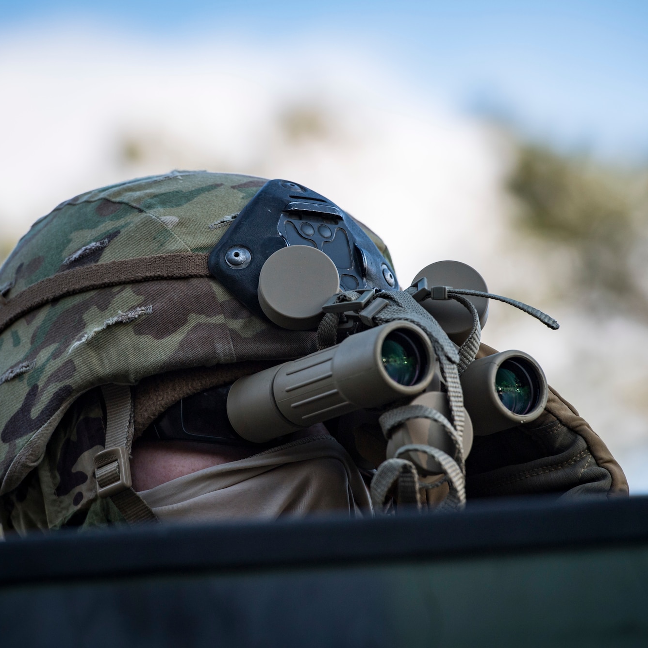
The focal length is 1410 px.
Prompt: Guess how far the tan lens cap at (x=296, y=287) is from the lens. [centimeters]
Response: Approximately 77.5 centimeters.

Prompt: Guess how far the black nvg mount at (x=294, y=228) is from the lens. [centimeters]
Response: Approximately 83.7 centimeters.

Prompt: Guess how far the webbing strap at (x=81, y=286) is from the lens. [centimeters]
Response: Approximately 83.7 centimeters.

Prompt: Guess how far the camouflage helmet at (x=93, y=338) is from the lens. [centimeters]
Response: Approximately 80.7 centimeters.

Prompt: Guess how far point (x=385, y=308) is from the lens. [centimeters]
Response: Approximately 74.3 centimeters.

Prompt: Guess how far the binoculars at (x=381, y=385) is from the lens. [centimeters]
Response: Approximately 69.3 centimeters.

